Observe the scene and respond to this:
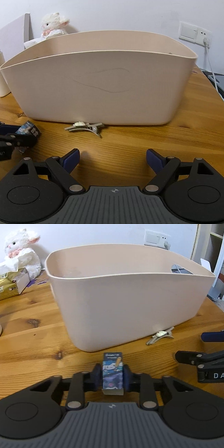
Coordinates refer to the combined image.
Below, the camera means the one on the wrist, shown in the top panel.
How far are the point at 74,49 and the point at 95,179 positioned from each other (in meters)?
0.295

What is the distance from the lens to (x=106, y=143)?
175 millimetres

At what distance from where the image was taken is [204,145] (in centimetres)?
16.2

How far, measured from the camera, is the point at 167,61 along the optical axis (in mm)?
112

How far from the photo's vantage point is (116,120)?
0.179 metres

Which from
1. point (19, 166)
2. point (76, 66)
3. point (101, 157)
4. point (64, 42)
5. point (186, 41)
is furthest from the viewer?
point (186, 41)

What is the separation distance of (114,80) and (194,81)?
12.07 inches

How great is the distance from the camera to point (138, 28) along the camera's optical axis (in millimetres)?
482

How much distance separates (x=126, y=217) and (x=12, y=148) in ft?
0.463

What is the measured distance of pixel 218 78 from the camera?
42.9 cm

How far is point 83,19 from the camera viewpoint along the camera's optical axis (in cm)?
49.2

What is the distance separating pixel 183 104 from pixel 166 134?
0.094 m

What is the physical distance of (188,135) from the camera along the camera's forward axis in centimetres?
17.8

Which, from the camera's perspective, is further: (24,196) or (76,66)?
(76,66)

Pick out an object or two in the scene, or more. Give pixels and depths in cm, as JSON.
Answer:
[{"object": "silver hair clip", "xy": [86, 127], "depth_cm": 18.2}]

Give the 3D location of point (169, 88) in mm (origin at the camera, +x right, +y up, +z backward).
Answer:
(66, 28, -136)

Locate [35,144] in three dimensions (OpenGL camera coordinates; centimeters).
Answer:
(-12.0, -4.8, -17.2)

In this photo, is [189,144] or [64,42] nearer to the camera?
[189,144]
